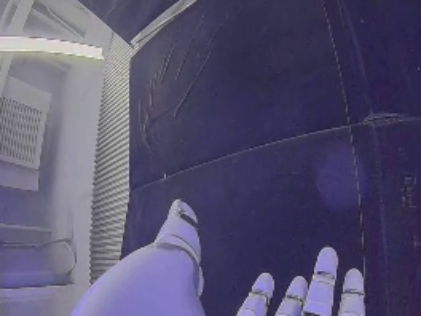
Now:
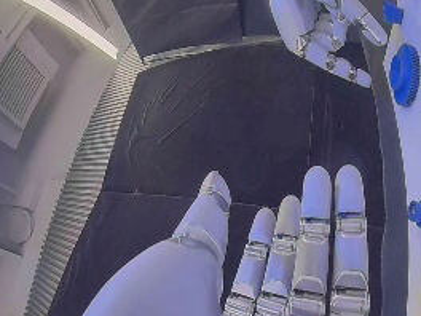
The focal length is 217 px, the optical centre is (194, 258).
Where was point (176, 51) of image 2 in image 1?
[161, 18]
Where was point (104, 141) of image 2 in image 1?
[118, 141]
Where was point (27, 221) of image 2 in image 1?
[69, 249]
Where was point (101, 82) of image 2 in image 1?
[96, 86]
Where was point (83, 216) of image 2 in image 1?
[120, 221]
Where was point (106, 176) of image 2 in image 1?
[130, 173]
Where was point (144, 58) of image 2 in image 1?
[131, 41]
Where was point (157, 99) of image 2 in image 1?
[158, 74]
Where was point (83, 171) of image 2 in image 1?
[107, 179]
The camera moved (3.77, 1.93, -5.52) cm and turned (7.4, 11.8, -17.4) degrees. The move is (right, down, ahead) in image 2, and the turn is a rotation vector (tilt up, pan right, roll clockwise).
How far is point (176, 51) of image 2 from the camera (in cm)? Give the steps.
In image 1: (161, 18)
Lens distortion: too large to triangulate
Estimated depth ≈ 113.1 cm
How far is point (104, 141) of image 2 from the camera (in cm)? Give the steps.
In image 1: (118, 141)
Lens distortion: too large to triangulate
Estimated depth ≈ 126.2 cm
